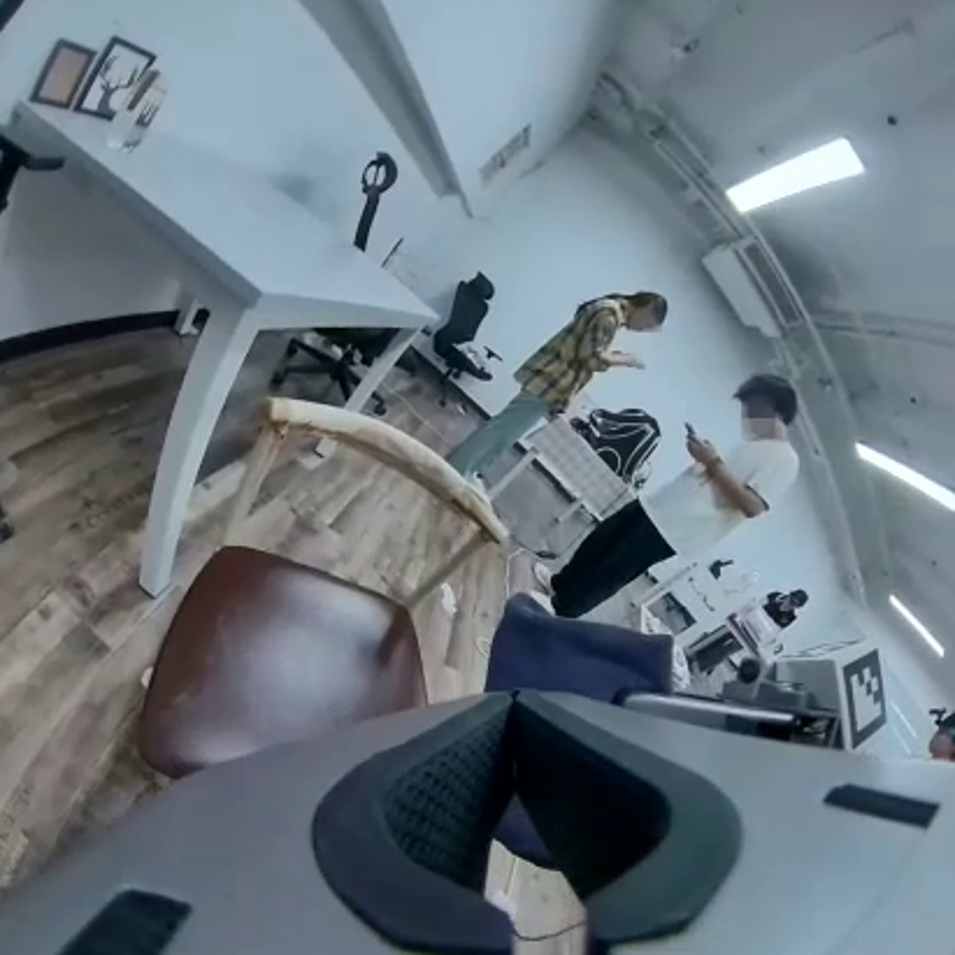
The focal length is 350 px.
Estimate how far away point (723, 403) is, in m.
3.326
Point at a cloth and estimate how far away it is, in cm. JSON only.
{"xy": [626, 540], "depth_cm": 166.4}
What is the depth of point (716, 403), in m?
3.329
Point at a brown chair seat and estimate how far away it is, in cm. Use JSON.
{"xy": [275, 651], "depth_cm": 39.9}
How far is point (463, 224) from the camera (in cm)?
272.5
